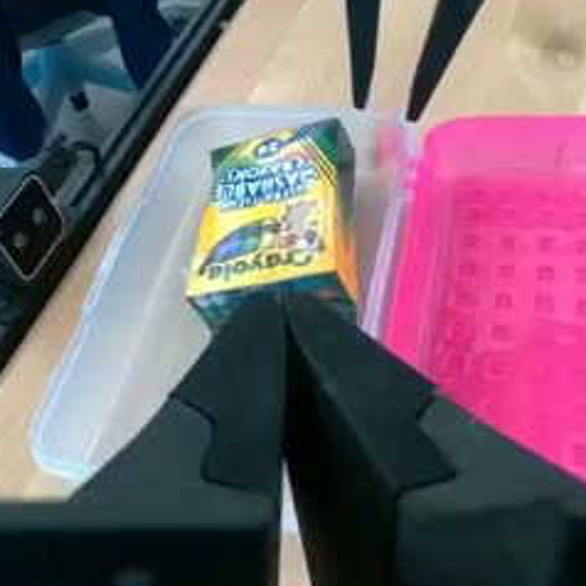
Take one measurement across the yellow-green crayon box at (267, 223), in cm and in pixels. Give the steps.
Real span ~ 7.0 cm
Endpoints: (201, 227), (349, 219)
Span in the image = sqrt((349 - 201)**2 + (227 - 219)**2) = 148 px
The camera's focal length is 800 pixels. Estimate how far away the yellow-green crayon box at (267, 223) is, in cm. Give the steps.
Depth = focal length * real span / span in the image = 800 * 7.0 / 148 = 37.8 cm
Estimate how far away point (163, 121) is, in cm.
51.5
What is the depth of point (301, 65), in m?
0.515
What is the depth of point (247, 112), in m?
0.483
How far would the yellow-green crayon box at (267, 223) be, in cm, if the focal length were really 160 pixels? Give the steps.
Depth = focal length * real span / span in the image = 160 * 7.0 / 148 = 7.6 cm
